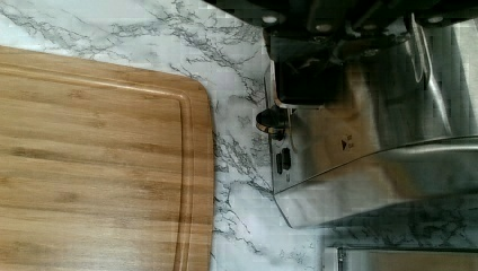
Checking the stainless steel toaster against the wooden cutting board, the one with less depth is the stainless steel toaster.
